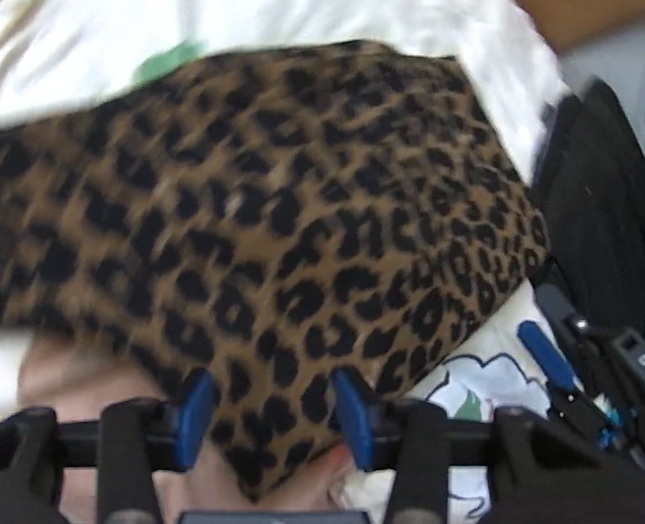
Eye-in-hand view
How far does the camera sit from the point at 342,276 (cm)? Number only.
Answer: 21.5
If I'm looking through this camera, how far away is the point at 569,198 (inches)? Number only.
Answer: 16.8
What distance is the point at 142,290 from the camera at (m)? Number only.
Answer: 0.179
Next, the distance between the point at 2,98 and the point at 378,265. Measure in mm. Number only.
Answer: 201
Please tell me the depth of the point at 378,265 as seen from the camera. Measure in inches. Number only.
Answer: 8.8
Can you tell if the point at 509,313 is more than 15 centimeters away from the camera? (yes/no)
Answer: yes
